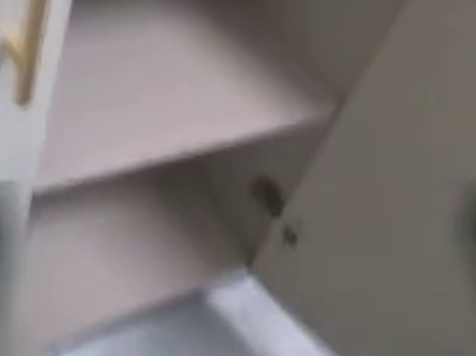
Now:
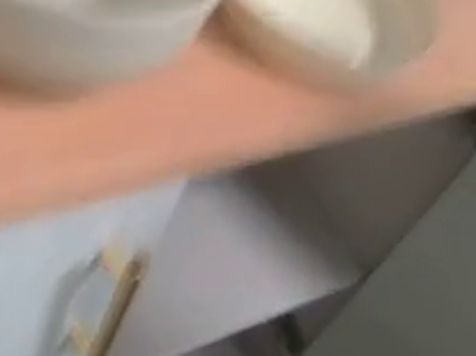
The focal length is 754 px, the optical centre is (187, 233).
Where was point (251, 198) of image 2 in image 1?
[222, 39]
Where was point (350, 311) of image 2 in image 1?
[326, 149]
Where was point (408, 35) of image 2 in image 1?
out of view
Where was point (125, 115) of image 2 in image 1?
out of view
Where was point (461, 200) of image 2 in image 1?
out of view
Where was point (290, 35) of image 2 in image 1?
out of view
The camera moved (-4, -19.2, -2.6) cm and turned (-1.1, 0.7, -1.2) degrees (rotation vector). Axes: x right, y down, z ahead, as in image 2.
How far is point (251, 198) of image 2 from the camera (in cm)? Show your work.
Same point in image 1: (222, 39)
Lens distortion: small
With the camera's turn undone = (222, 39) rotated by (1.1, -0.7, 1.2) degrees = (217, 24)
Shift in y = 24 - 198 = -174 px
Pixels from centre = 24 - 233 = -209 px
Depth = (focal length * move down - pixels from centre * move ahead) / shift = (754 * (-19.2) - (-209) * (-2.6)) / (-174) = (-14476.8 - 543.4) / (-174) = -15020.2 / (-174) = 86.3 cm
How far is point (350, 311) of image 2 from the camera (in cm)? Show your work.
Same point in image 1: (326, 149)
Lens distortion: small
With the camera's turn undone = (326, 149) rotated by (1.1, -0.7, 1.2) degrees = (319, 137)
Shift in y = 137 - 311 = -174 px
Pixels from centre = 137 - 233 = -96 px
Depth = (focal length * move down - pixels from centre * move ahead) / shift = (754 * (-19.2) - (-96) * (-2.6)) / (-174) = (-14476.8 - 249.6) / (-174) = -14726.4 / (-174) = 84.6 cm
